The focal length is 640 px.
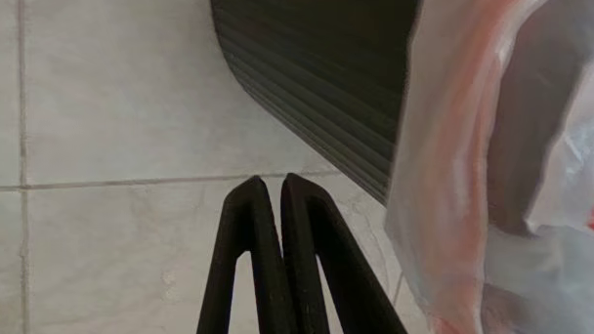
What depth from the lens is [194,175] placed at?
0.419 meters

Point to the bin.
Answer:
(317, 31)

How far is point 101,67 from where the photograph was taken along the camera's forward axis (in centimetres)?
36.7

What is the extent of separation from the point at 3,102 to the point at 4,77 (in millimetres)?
14

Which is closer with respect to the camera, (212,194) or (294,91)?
(294,91)

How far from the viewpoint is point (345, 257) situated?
111 millimetres

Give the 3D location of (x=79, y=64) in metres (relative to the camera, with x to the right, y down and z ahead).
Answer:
(-0.125, -0.059, 0.360)

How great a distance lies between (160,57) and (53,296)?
0.169m

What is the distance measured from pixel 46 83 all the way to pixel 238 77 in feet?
0.376

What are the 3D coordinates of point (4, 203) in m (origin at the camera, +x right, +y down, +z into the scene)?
(-0.174, 0.021, 0.362)

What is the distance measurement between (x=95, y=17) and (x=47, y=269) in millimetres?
159

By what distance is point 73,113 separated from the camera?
0.367 m

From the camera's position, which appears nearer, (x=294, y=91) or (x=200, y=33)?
(x=294, y=91)

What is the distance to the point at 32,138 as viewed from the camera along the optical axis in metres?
0.360

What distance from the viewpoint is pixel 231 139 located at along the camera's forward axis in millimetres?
424

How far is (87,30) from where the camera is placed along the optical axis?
0.356m

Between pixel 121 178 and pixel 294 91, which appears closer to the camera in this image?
pixel 294 91

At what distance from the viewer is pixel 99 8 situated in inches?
14.01
